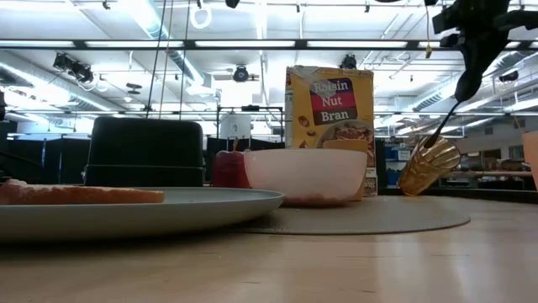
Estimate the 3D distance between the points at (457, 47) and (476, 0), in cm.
8.0
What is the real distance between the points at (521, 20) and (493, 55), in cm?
8.5
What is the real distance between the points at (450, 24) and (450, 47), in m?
0.127
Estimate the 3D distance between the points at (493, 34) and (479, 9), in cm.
4.7
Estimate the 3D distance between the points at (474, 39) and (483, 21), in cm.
3.1
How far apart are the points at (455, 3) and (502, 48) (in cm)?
11.5
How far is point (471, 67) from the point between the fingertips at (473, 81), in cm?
2.5
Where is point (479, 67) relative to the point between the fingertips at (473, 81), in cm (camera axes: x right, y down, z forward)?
-0.2, -2.0, -1.7
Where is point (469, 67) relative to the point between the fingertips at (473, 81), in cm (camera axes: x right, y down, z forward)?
-0.8, -2.5, -0.1
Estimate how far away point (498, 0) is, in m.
0.454
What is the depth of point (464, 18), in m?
0.462
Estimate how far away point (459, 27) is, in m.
0.508
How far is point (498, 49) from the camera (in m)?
0.473
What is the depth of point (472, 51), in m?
0.504
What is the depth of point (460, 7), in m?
0.447
